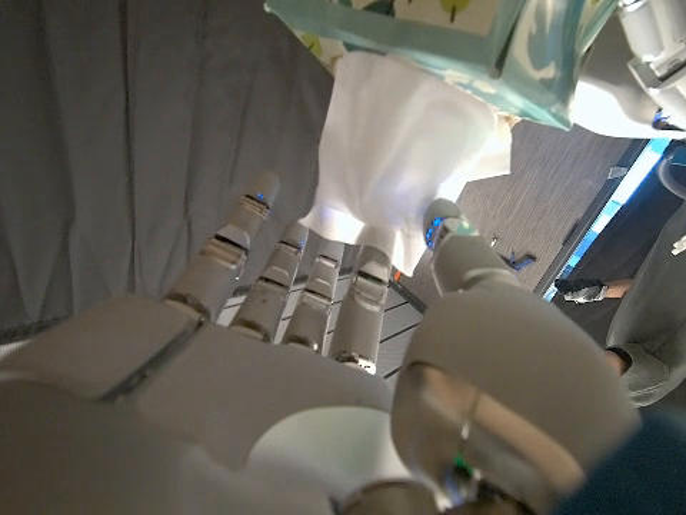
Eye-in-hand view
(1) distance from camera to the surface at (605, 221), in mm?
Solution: The estimated depth of the surface at (605, 221) from the camera is 1447 mm.
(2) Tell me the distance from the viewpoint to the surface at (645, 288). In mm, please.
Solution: The camera is separated from the surface at (645, 288) by 1022 mm.
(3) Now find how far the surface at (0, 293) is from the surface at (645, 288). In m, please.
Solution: Measured in 3D, the distance from the surface at (645, 288) to the surface at (0, 293) is 1.613 m.
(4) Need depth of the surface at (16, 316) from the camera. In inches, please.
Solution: From the lens, the surface at (16, 316) is about 21.6 in away.
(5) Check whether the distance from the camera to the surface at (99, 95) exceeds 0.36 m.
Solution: Yes
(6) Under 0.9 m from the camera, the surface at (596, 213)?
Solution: No
